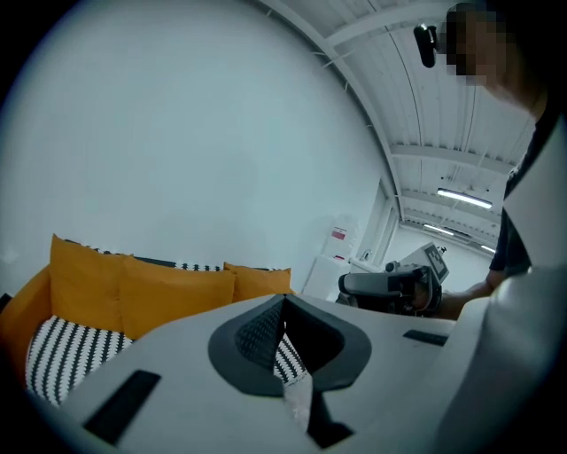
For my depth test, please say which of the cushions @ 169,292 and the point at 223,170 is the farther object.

the point at 223,170

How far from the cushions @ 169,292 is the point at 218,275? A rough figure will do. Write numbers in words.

two hundred forty millimetres

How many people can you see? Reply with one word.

One

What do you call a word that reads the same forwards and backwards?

A palindrome

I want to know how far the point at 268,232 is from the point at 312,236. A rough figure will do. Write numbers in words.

five hundred four millimetres

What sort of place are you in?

A white-walled indoor room

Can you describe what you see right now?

I see a fisheye view of a bright room with a sofa against a pale wall on the left, and a person at the right reaching toward a dark handheld device.

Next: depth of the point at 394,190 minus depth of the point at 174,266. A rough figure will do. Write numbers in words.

two thousand two hundred ninety-nine millimetres

